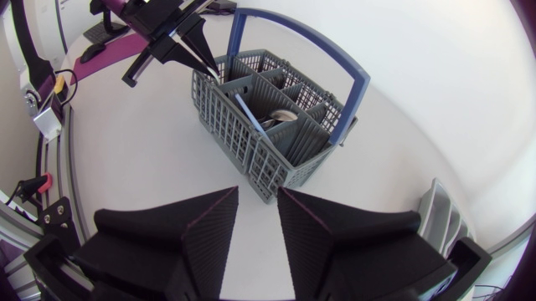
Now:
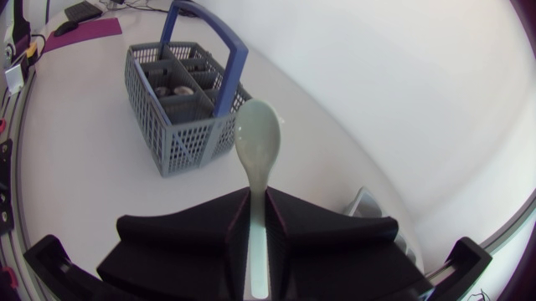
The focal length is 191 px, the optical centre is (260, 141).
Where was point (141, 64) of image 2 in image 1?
[219, 87]
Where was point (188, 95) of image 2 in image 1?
[292, 120]
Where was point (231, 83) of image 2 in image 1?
[353, 112]
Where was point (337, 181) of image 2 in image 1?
[411, 173]
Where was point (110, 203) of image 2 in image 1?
hidden
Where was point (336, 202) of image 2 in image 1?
[412, 194]
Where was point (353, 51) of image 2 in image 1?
[406, 35]
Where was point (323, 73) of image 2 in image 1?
[380, 60]
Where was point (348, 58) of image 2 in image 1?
[403, 43]
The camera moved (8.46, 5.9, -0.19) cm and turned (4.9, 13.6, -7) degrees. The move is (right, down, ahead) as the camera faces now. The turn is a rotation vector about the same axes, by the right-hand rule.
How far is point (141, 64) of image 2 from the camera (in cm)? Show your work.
In image 1: (219, 87)
Lens distortion: too large to triangulate
Estimated depth ≈ 25.5 cm
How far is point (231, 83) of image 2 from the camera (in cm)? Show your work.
In image 1: (353, 112)
Lens distortion: too large to triangulate
Estimated depth ≈ 20.1 cm
